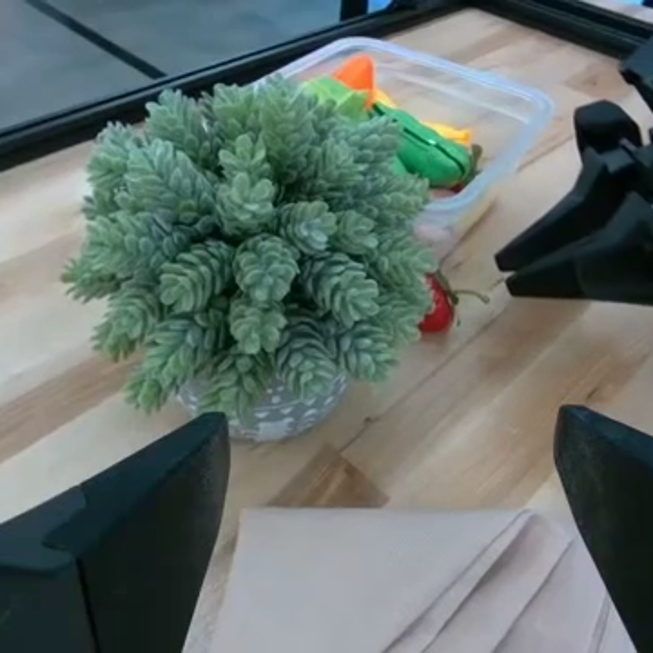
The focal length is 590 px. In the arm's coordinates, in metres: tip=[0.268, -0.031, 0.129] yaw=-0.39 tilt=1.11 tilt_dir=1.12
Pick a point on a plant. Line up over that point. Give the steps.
Plant: pixel (254, 262)
Where the gripper would land: (326, 637)
Gap right in the picture ≈ -0.033 m
Gap up in the picture ≈ 0.083 m
Picture right, in the arm's axes = (cos(yaw), sin(yaw)) = (cos(-0.39), sin(-0.39)) = (0.925, -0.380)
Picture up, in the arm's axes = (-sin(yaw), cos(yaw)) = (0.380, 0.925)
Move = gap right × picture right + gap up × picture up = -0.033 × (0.925, -0.380) + 0.083 × (0.380, 0.925) = (0.001, 0.089) m
Goal = tip + move = (0.268, -0.031) + (0.001, 0.089) = (0.269, 0.058) m
Length of the move = √(0.001² + 0.089²) = 0.089 m
Lined up before the move (within 0.02 m)? 0.089 ≥ 0.02, so no
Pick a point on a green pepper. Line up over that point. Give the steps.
Green pepper: pixel (432, 155)
Where the gripper would land: (326, 637)
Gap right in the picture ≈ 0.060 m
Gap up in the picture ≈ 0.270 m
Picture right, in the arm's axes = (cos(yaw), sin(yaw)) = (cos(-0.39), sin(-0.39)) = (0.925, -0.380)
Picture up, in the arm's axes = (-sin(yaw), cos(yaw)) = (0.380, 0.925)
Move = gap right × picture right + gap up × picture up = 0.060 × (0.925, -0.380) + 0.270 × (0.380, 0.925) = (0.158, 0.227) m
Goal = tip + move = (0.268, -0.031) + (0.158, 0.227) = (0.426, 0.196) m
Length of the move = √(0.158² + 0.227²) = 0.277 m
Lined up before the move (within 0.02 m)? 0.277 ≥ 0.02, so no
